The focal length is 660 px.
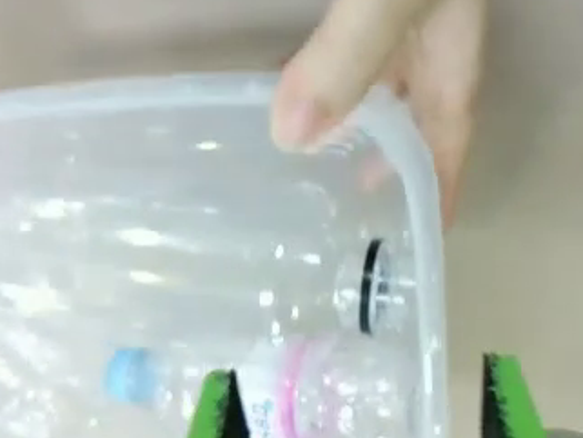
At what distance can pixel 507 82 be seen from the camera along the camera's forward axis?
363 mm

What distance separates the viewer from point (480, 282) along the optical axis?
39.8 cm

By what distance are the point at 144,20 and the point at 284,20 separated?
0.099 meters

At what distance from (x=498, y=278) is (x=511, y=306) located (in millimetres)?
20

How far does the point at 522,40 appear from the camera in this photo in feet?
1.162

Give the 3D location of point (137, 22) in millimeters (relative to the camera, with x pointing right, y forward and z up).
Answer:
(-105, 425, 132)

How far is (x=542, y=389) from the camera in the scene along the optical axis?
1.320 feet

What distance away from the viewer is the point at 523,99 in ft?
1.188

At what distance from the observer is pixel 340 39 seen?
0.195 meters

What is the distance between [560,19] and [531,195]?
0.106 meters

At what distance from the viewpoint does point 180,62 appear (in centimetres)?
42.3

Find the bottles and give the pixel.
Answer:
[309, 386]

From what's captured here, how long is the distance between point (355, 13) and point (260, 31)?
215 mm

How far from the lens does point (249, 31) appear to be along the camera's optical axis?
0.403 meters

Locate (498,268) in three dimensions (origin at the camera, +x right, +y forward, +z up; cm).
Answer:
(12.7, 39.2, -3.0)
